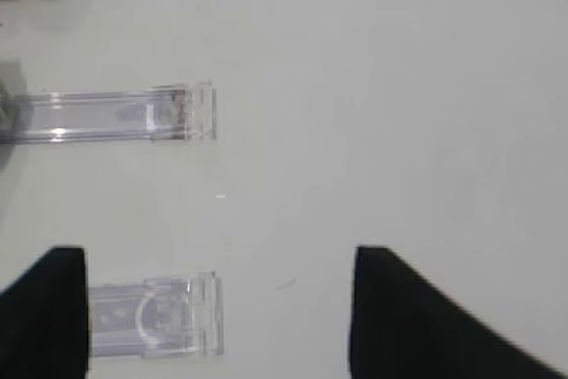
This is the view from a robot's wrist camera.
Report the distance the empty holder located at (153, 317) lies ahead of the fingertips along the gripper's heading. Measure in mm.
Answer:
Around 162 mm to go.
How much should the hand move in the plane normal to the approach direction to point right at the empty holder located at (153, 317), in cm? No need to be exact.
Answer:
It's 3 cm left and 11 cm down in the gripper's frame.
